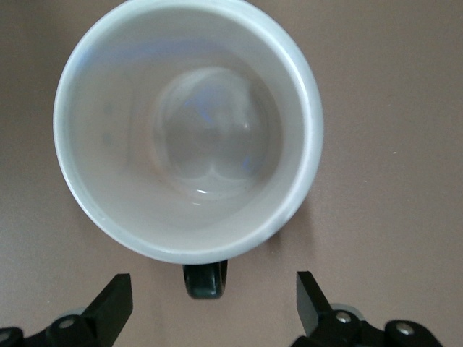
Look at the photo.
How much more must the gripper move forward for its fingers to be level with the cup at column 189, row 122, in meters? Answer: ~0.028 m
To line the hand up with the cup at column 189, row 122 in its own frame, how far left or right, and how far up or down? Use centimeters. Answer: Left: 1.7 cm, up: 9.1 cm
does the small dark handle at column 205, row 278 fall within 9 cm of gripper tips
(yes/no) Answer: Yes
